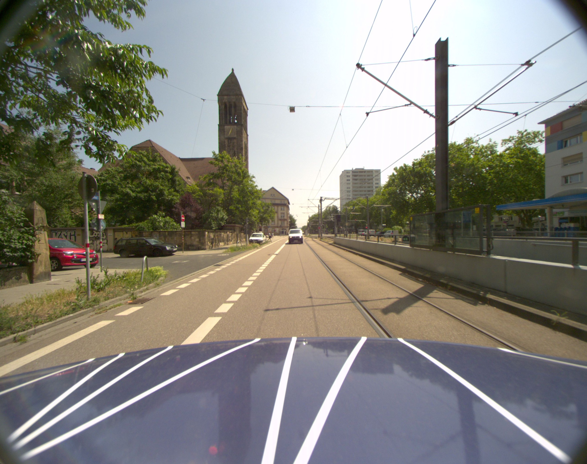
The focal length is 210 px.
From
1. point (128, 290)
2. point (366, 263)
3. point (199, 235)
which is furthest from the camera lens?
point (199, 235)

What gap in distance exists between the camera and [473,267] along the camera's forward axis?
4.94 meters

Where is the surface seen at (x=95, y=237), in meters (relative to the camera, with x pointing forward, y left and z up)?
(19.79, 19.08, -0.27)

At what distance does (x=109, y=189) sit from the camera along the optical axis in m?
22.8

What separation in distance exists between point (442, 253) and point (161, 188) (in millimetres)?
26206

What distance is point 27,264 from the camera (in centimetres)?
646

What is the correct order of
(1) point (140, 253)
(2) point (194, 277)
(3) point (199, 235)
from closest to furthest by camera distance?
(2) point (194, 277) < (1) point (140, 253) < (3) point (199, 235)

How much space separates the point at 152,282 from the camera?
7.06m

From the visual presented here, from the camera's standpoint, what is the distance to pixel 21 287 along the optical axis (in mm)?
6377

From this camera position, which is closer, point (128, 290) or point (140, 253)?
point (128, 290)

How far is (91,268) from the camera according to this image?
10.6 metres

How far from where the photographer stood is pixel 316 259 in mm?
11896

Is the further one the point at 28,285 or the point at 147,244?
the point at 147,244

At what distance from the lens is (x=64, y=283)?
738 cm

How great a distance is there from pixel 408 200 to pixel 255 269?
201 ft

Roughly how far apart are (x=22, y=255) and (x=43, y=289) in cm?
118

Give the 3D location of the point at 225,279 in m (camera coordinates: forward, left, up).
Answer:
(7.73, 2.61, -1.70)

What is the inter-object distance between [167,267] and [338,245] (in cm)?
1459

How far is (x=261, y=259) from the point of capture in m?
13.2

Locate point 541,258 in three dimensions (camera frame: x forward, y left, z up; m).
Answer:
(10.31, -12.34, -1.19)

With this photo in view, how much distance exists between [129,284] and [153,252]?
9.85 metres

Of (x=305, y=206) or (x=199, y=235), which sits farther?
(x=305, y=206)

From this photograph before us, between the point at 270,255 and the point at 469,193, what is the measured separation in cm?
4921
